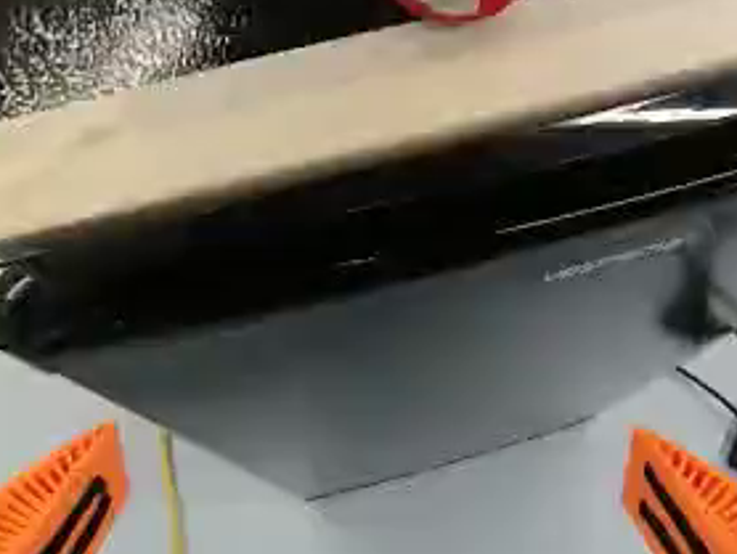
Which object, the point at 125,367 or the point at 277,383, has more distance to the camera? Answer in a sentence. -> Checking the point at 125,367 against the point at 277,383, the farther from the camera turns out to be the point at 277,383.
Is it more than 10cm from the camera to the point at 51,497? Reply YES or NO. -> YES
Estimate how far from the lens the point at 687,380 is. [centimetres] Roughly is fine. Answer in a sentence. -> Measured from the camera, the point at 687,380 is 100cm away.
